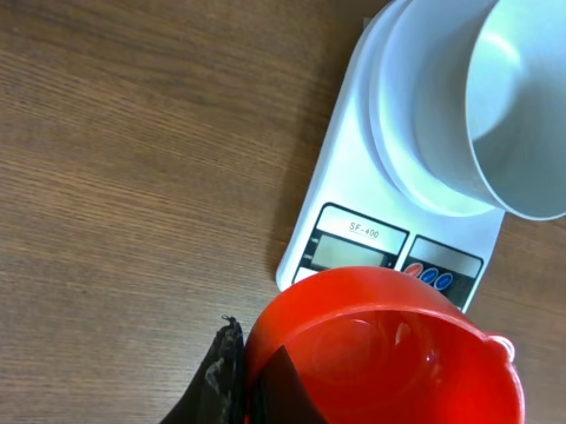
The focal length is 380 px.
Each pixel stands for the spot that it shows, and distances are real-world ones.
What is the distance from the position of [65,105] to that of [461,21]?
0.700 ft

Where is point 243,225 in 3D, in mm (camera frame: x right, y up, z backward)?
(-24, -8, -228)

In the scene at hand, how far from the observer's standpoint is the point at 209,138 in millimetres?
214

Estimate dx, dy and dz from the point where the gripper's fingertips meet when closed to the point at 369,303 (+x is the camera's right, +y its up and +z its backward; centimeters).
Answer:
(2.5, 1.5, 1.6)

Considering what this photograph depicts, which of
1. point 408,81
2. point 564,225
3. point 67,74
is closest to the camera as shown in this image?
point 67,74

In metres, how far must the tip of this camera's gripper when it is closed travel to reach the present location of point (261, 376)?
0.025

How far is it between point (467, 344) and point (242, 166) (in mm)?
157

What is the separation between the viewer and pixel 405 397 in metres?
0.103

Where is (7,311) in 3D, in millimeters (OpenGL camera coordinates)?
(-138, -50, -180)

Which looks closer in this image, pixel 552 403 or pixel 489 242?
pixel 489 242

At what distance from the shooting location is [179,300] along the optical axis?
21.7 centimetres

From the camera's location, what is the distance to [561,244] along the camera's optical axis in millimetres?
357

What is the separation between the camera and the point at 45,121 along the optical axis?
0.588 ft

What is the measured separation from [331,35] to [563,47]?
0.130m

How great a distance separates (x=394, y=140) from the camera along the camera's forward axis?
0.219 m

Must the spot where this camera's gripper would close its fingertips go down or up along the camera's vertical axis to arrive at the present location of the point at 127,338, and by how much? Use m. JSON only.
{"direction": "down", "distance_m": 0.036}

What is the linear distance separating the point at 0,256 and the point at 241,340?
0.522 ft

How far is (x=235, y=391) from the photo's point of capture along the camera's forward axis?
6.4cm

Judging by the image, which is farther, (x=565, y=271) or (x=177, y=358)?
(x=565, y=271)

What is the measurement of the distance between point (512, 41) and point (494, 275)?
181 mm

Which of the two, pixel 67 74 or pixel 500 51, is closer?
pixel 67 74

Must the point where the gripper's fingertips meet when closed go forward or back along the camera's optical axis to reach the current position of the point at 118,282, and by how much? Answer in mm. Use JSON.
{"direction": "forward", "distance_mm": 106}

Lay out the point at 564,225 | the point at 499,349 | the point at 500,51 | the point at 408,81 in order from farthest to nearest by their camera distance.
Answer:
the point at 564,225
the point at 500,51
the point at 408,81
the point at 499,349

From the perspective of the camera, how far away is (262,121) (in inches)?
8.93

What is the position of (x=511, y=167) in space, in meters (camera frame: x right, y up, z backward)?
(0.141, 0.027, -0.246)

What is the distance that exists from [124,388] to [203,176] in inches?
5.02

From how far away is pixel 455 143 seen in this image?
0.187m
